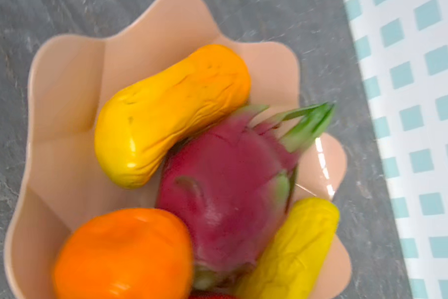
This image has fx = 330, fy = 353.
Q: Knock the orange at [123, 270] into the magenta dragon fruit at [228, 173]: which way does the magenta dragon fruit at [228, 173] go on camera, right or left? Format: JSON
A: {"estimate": "right"}
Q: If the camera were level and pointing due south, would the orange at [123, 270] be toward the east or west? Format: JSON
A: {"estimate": "east"}
